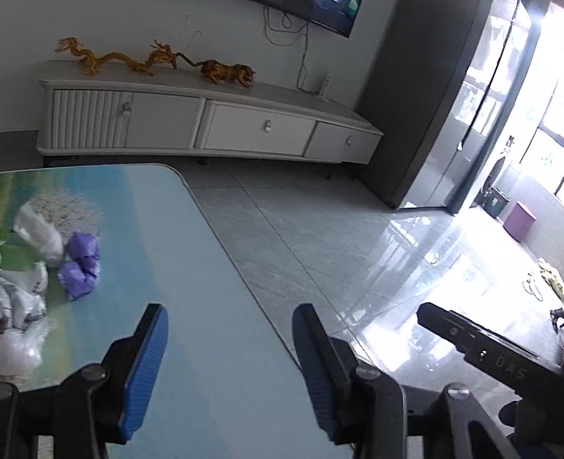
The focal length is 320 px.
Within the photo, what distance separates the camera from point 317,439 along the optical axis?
23.9cm

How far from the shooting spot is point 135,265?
0.309m

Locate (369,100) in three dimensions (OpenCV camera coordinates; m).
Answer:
(0.612, -0.851, 1.987)

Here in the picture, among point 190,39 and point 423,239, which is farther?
point 423,239

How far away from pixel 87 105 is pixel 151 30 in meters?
0.459

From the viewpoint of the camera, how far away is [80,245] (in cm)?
25.4

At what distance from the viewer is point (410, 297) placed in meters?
1.325

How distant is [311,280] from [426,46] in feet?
5.118

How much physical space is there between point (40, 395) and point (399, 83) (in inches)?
84.36

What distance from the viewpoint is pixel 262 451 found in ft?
0.700

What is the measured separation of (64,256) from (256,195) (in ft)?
4.045

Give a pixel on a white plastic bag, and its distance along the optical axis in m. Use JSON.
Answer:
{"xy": [39, 233], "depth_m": 0.222}

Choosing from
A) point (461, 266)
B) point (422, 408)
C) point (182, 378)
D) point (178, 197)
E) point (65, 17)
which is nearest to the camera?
point (422, 408)

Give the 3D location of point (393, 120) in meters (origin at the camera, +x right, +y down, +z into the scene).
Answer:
(0.725, -0.674, 1.869)

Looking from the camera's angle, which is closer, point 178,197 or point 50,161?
point 178,197

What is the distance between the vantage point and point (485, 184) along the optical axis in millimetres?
3108

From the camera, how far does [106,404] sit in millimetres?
64

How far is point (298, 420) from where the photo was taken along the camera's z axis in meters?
0.248

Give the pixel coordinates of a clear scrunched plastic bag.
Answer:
(4, 348)
